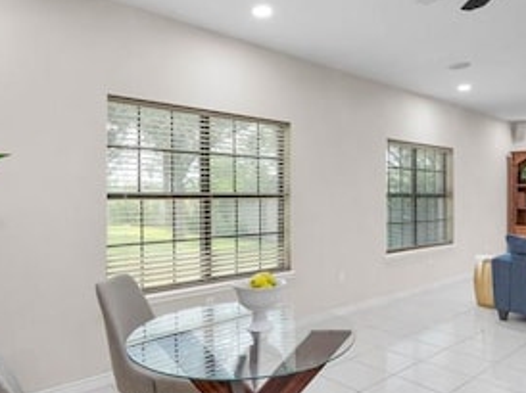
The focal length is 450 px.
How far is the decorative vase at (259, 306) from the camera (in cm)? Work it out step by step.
Edge pixels: (258, 287), (258, 333)
Physical size ≈ 21.5 cm
Size in the image = 333 - 287 = 46 px
Distance from the camera = focal length * physical size / size in the image = 450 * 21.5 / 46 = 210.3 cm
